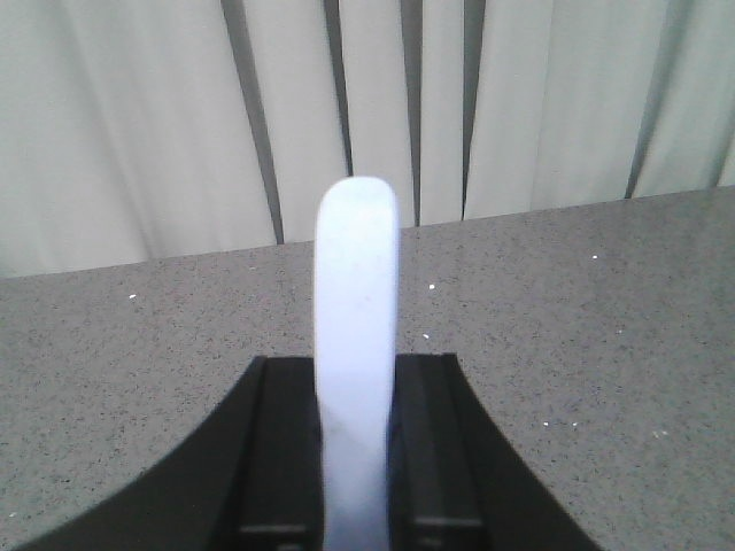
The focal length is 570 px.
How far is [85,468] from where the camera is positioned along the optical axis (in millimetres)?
475

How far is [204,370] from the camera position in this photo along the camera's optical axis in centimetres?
55.4

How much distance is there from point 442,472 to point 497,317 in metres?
0.528

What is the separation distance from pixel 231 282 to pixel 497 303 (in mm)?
301

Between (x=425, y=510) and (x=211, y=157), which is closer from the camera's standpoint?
(x=425, y=510)

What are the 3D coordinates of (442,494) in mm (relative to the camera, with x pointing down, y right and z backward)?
(32, 12, -77)

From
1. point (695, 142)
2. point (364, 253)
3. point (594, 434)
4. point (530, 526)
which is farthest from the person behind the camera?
point (695, 142)

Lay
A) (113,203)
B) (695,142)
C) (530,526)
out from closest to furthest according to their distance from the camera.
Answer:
(530,526), (113,203), (695,142)

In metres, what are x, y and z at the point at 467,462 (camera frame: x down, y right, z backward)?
(0.030, 0.017, -0.083)

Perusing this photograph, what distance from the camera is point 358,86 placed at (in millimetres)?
603

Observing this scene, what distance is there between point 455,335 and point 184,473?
51.7 cm

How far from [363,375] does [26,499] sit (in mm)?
477

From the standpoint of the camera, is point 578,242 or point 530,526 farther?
point 578,242

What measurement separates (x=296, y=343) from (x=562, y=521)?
51.6cm

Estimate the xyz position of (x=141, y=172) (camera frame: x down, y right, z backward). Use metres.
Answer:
(-0.094, -0.246, -0.666)

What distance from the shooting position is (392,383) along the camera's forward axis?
0.098 metres

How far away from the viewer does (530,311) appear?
0.596 meters

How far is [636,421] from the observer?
18.92 inches

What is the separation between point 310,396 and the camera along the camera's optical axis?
0.328 feet

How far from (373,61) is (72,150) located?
0.337m

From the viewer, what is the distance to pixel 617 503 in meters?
0.426

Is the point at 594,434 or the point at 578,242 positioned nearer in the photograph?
the point at 594,434

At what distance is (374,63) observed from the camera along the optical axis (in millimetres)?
593
